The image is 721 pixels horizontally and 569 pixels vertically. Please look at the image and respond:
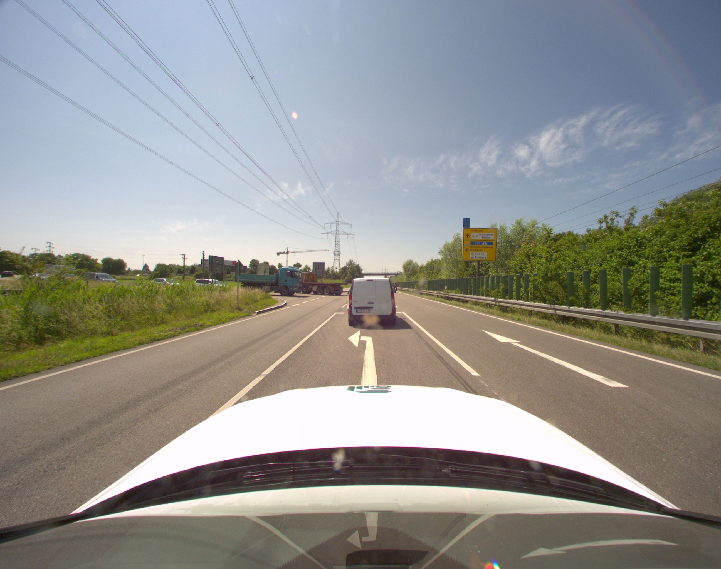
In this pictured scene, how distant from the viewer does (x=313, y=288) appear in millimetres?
38013

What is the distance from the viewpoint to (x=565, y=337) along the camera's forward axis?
7436mm

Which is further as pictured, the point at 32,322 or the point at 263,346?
the point at 32,322

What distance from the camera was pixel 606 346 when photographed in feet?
21.5

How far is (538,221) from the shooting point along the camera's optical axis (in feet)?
70.6

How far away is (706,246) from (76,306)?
1890cm

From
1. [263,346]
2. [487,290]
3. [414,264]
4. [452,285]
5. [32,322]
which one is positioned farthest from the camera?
[414,264]

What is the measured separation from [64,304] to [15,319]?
1.02 m

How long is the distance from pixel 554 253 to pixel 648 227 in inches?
194

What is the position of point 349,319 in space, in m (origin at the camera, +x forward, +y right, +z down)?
(11.61, -0.70, 1.56)

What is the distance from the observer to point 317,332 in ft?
27.7

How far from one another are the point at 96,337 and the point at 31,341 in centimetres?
115

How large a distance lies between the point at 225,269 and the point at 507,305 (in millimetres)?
26552

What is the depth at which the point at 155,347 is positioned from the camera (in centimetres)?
662

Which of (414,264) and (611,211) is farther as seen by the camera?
(414,264)

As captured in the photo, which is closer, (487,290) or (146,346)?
(146,346)

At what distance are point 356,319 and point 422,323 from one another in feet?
8.58

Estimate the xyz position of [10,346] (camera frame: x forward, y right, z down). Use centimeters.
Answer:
(627, -824, 147)

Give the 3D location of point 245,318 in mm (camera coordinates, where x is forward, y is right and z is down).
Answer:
(12334, -5488, 1627)

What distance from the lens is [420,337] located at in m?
7.61

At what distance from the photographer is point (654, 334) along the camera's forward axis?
669 cm

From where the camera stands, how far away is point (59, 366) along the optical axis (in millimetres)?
5189

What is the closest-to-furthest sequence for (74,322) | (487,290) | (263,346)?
(263,346) → (74,322) → (487,290)
